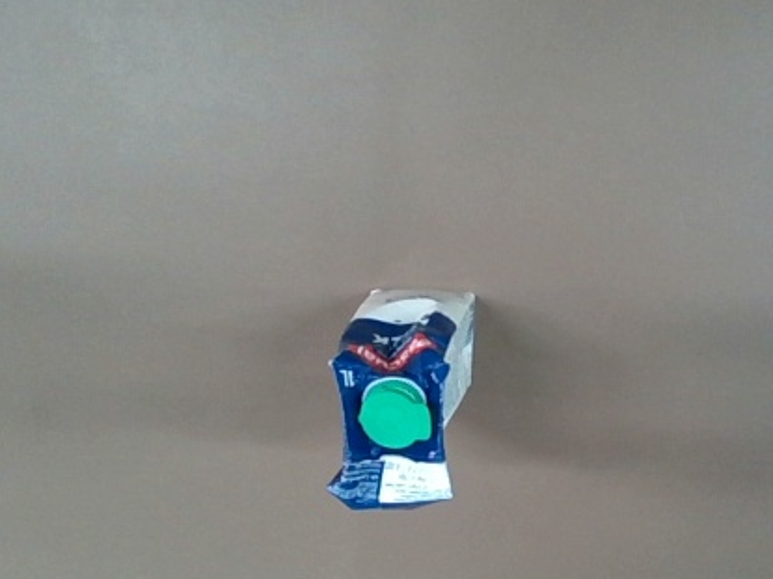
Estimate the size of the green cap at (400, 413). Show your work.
Actual size ≈ 3.5 cm
Edge pixels: (358, 413), (429, 413)
Apparent size = 429 - 358 = 71 px
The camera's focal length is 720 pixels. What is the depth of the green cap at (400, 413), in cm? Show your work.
Distance = focal length × actual size / apparent size = 720 × 3.5 / 71 = 35.5 cm
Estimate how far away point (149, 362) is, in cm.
55.1
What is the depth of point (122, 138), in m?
0.51
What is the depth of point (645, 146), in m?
0.48
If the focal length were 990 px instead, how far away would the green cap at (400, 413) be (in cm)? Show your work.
Distance = focal length × actual size / apparent size = 990 × 3.5 / 71 = 48.8 cm
